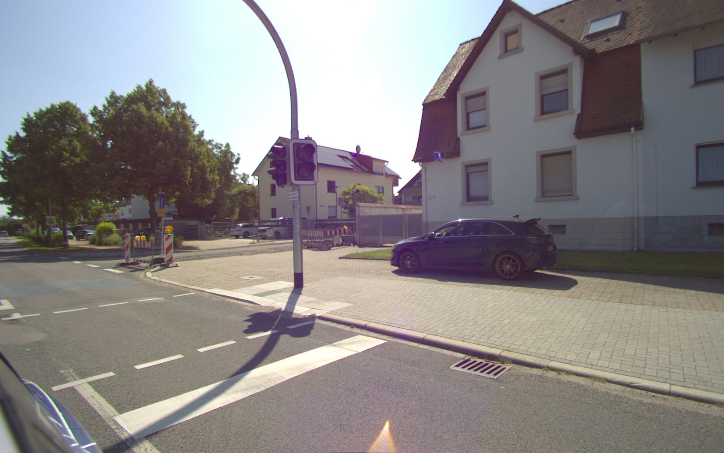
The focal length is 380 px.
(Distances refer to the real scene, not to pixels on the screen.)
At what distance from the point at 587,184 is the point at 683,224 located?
298cm

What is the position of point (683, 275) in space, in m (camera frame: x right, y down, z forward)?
(7.18, 1.07, 8.27)

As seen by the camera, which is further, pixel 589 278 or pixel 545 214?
pixel 545 214

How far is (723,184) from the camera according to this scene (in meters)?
11.2

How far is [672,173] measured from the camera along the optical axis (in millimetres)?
11914

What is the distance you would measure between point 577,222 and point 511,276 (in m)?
7.10

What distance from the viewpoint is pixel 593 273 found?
9249mm

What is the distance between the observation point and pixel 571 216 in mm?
13956

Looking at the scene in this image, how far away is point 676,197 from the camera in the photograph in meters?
11.8

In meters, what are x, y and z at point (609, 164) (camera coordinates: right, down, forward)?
(8.81, -2.04, 13.09)

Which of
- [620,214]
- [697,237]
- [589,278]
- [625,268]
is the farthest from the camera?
[620,214]

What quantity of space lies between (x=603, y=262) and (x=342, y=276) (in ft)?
23.4

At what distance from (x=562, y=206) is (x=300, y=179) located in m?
10.7

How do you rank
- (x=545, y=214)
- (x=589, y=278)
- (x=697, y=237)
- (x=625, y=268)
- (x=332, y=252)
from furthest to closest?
(x=332, y=252)
(x=545, y=214)
(x=697, y=237)
(x=625, y=268)
(x=589, y=278)

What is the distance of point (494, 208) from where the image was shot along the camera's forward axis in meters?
16.0

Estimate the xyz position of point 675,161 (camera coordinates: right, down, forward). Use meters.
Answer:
(10.06, -1.94, 11.87)

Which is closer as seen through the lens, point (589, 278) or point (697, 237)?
point (589, 278)

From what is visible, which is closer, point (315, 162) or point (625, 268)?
point (315, 162)

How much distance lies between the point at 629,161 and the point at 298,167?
37.3 feet

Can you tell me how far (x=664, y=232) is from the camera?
475 inches

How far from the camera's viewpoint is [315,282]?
9522 millimetres

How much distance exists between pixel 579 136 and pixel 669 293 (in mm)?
8186

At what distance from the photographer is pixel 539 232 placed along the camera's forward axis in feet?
27.4
